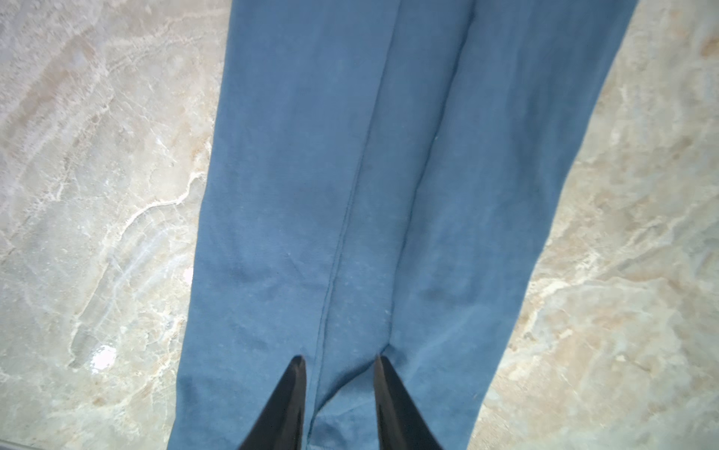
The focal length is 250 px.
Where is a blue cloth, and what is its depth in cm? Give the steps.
Pixel: (403, 117)
Edges: (204, 197), (543, 244)
Span in pixels = √((543 - 204)² + (244 - 197)²) = 342 px
Physical span ≈ 24.7 cm
Depth = focal length · physical span / span in pixels = 250 · 24.7 / 342 = 18.1 cm
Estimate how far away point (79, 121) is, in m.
0.162
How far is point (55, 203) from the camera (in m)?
0.169
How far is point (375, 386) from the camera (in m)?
0.082
